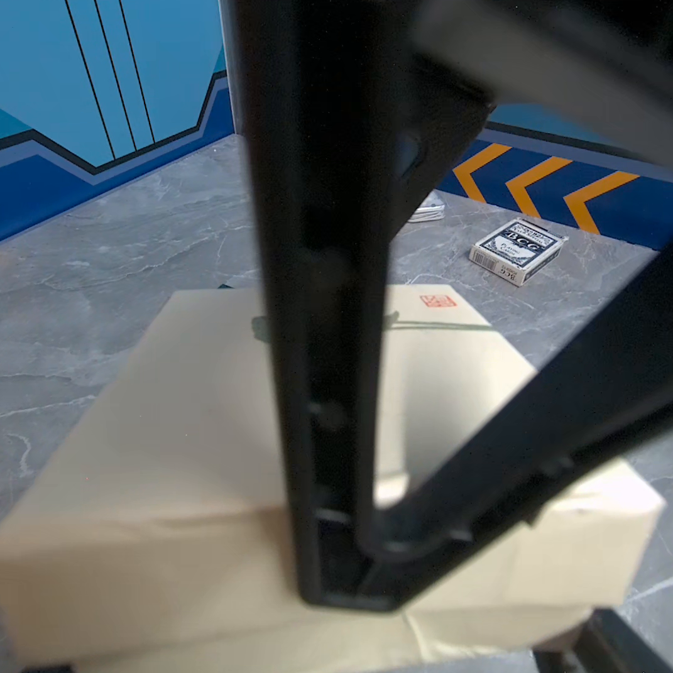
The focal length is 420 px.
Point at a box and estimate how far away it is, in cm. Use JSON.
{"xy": [518, 247], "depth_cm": 47.2}
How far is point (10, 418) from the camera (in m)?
0.307
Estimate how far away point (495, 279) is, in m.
0.458
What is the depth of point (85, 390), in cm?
32.9
